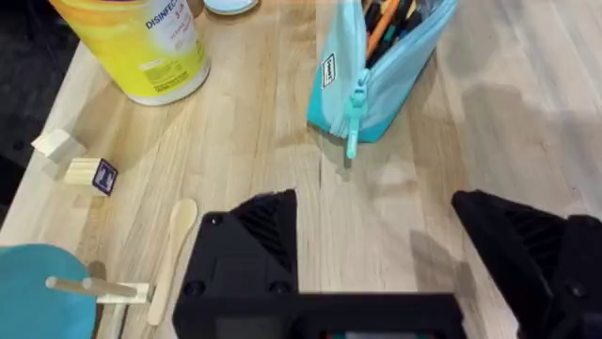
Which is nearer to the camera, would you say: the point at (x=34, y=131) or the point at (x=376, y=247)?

The point at (x=376, y=247)

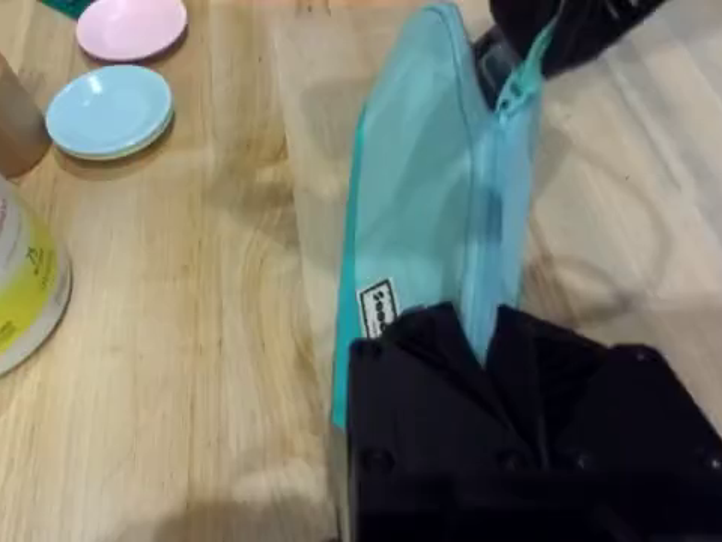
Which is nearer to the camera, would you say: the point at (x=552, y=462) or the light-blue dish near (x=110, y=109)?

The point at (x=552, y=462)

